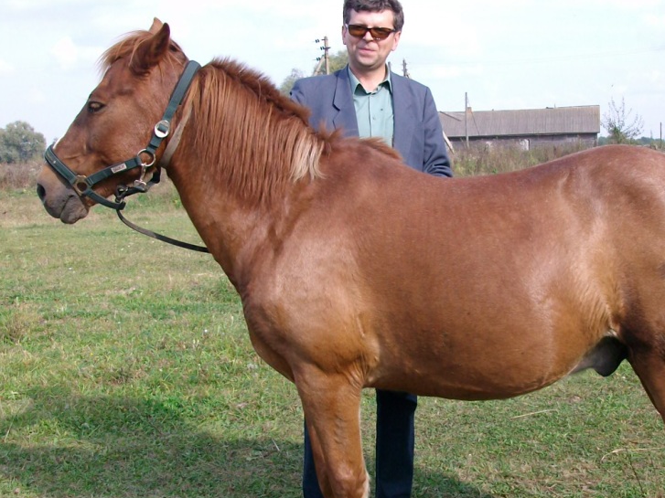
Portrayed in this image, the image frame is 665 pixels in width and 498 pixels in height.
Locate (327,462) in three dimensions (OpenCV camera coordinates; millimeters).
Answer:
(-19, 964, 3493)

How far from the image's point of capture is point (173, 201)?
76.9 feet

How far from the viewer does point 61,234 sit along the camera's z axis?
60.5 ft

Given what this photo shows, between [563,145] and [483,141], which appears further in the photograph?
[483,141]

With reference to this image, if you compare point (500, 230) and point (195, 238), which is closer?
point (500, 230)

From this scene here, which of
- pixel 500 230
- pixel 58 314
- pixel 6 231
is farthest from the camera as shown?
pixel 6 231

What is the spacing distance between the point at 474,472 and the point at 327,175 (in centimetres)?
230

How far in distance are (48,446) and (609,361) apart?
3874 millimetres

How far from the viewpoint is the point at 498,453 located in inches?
198

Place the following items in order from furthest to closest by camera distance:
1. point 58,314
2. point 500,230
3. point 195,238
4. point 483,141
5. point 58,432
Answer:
point 483,141 > point 195,238 > point 58,314 > point 58,432 > point 500,230

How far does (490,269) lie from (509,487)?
195 centimetres

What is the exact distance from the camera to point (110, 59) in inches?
144

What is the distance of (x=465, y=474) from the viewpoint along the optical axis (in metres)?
4.77

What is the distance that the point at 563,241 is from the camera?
3.14 meters

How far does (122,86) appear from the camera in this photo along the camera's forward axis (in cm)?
358

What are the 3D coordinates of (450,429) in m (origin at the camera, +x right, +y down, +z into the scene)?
(0.84, 1.30, 5.49)

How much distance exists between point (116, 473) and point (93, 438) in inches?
25.3

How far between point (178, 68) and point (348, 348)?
1491 mm

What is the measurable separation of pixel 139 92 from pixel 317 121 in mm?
897

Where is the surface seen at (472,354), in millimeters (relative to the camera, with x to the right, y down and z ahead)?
(587, 441, 3228)

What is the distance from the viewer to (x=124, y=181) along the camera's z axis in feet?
12.1

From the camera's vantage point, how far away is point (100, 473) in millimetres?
5040

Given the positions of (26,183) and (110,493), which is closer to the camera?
(110,493)
